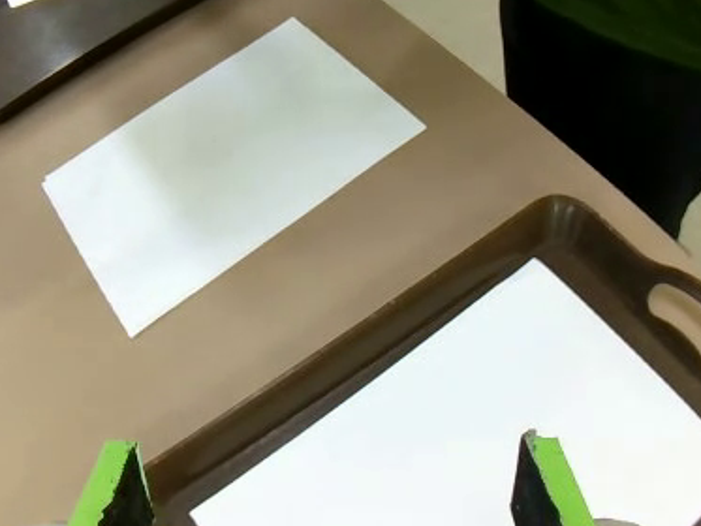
> Verify: the surface at column 570, row 209 has smaller depth from the camera than the surface at column 130, row 241. (Y/N)
Y
> how far is the surface at column 570, row 209 from the surface at column 335, row 372 in real life
Round it. Reply in plain English.
The distance is about 20cm.
> Where along the depth axis is the surface at column 412, row 59, counting from the camera? Round it. Reply in plain English.
It's about 61cm away.
> Say how much deeper the surface at column 21, row 320 sits than the surface at column 335, row 372. Round it. Reply in plain English.
8cm farther.
> Compute the depth of the surface at column 318, row 254 in camera coordinates. Round it. Reply in plain English.
It's 51cm away.
> How far into the scene is the surface at column 27, row 19, counting from the camera? Round it. Reply in plain English.
76cm or so.
> Now find how far the surface at column 318, row 254 is from the surface at column 130, row 241. Round it. Reply in plain English.
~16cm
> How far are the surface at column 21, row 320 and the surface at column 412, row 59 from each other? Round it. Reply in plain English.
Best guess: 42cm.
